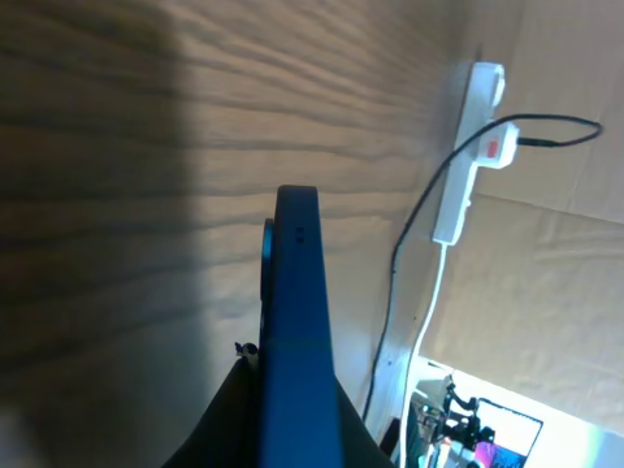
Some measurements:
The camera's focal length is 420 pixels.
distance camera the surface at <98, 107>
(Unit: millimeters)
The surface at <98, 107> sits about 82 mm away.
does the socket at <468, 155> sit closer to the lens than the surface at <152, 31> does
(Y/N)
N.
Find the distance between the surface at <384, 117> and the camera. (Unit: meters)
Roughly 0.244 m from the viewpoint.
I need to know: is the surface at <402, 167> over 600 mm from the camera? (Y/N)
N.
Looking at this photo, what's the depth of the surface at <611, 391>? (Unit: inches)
Maybe 33.7 in.
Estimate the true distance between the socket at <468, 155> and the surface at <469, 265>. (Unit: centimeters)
roughly 51.5 cm
